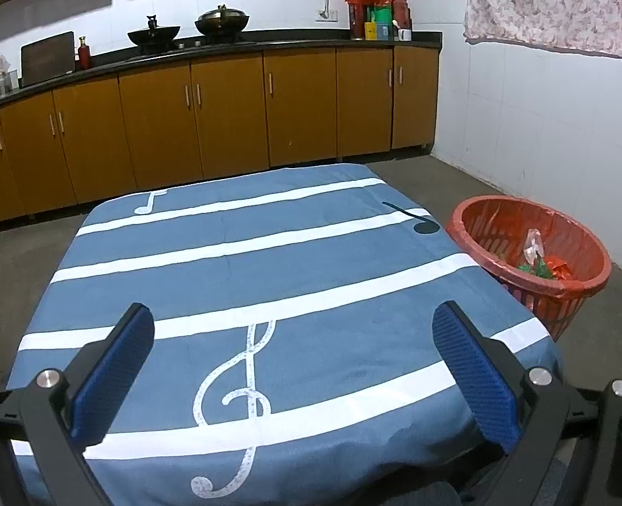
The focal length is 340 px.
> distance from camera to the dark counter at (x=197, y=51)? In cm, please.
138.4 cm
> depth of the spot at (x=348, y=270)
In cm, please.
39.3 cm
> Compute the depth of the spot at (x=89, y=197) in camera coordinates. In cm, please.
157.6 cm
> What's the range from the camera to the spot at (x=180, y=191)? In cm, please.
60.0 cm
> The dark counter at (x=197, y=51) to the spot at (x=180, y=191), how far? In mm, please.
1209 mm
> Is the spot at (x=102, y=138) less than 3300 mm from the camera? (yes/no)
yes
